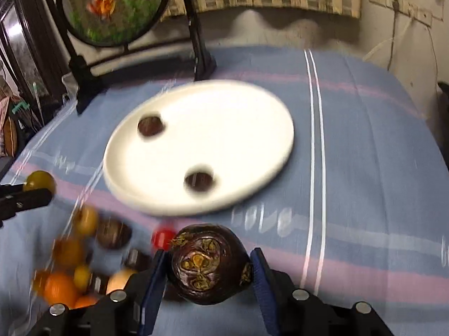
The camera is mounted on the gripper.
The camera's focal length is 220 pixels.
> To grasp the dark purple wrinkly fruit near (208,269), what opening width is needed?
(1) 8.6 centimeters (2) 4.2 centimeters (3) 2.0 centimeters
(2) 4.2 centimeters
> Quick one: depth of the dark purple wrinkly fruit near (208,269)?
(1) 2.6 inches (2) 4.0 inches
(2) 4.0 inches
